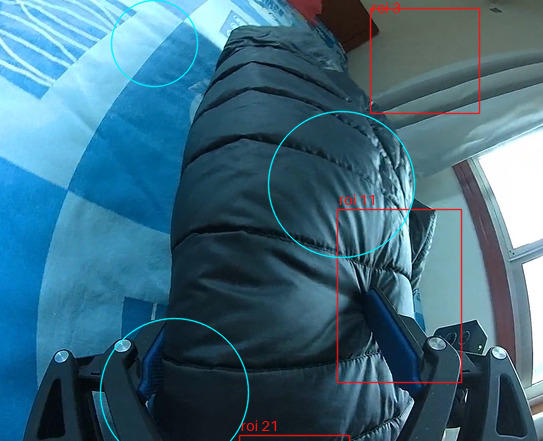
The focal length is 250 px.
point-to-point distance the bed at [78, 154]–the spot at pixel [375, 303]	16.3 cm
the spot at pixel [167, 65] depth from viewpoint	16.0 cm
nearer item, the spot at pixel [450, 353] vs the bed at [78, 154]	The spot at pixel [450, 353]
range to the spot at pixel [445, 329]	23.7 cm
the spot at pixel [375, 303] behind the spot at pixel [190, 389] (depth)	3.1 cm
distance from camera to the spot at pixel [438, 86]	72.3 cm
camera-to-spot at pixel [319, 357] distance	7.9 cm
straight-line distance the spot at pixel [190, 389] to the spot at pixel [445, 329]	32.2 cm
